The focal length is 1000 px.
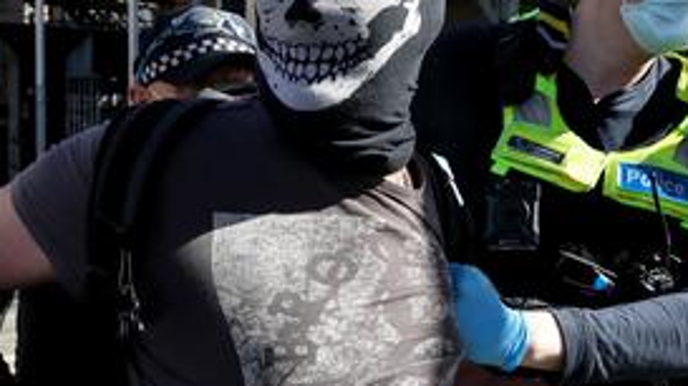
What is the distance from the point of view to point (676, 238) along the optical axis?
6.40 ft

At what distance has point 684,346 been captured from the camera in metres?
1.74

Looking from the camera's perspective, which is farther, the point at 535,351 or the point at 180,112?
the point at 535,351

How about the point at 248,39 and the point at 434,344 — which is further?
the point at 248,39

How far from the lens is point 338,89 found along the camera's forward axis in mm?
1355

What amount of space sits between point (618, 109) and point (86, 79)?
1987 cm

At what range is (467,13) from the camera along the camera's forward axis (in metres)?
29.5

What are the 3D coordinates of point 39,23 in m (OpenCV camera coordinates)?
(-5.29, -2.92, 16.84)

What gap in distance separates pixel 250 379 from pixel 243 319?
8cm

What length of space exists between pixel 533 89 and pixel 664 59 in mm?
378

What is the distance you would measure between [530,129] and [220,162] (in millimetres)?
876

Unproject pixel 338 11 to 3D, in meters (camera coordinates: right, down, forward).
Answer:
(-0.01, -0.25, 1.37)

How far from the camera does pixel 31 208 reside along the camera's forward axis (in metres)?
1.32

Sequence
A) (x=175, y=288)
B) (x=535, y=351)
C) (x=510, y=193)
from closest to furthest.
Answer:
1. (x=175, y=288)
2. (x=535, y=351)
3. (x=510, y=193)

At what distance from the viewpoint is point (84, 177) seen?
51.4 inches

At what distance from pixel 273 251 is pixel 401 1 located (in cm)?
40

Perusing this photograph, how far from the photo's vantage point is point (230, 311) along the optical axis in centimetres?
128

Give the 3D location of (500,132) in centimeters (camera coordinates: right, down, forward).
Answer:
(31, -12, 200)

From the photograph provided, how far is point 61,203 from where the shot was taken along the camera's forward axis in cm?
131

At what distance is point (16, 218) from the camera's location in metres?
1.34

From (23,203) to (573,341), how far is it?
2.87 feet

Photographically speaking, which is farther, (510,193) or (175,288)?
(510,193)

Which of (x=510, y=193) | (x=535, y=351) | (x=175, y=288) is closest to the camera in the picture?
(x=175, y=288)
